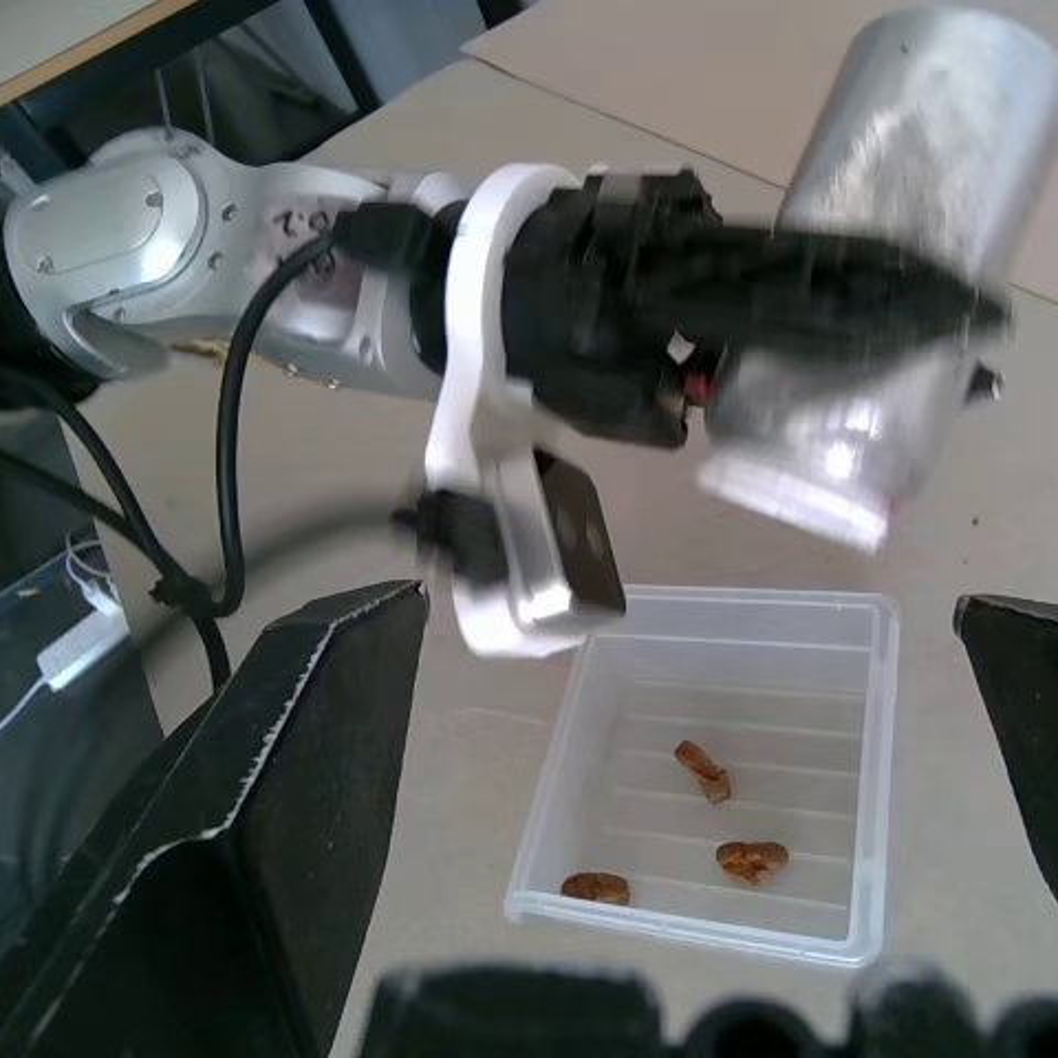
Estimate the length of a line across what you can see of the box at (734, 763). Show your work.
Actual size ~ 11.1 cm
Edges: (554, 738), (888, 785)
Size in the image = sqrt((888 - 554)**2 + (785 - 738)**2) = 337 px
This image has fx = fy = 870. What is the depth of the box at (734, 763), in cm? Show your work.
Depth = focal length * actual size / size in the image = 870 * 11.1 / 337 = 28.7 cm
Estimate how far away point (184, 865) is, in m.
0.057
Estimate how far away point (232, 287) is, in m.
0.234
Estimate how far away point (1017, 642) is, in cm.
9.0
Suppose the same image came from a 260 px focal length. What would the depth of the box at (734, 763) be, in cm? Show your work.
Depth = focal length * actual size / size in the image = 260 * 11.1 / 337 = 8.6 cm
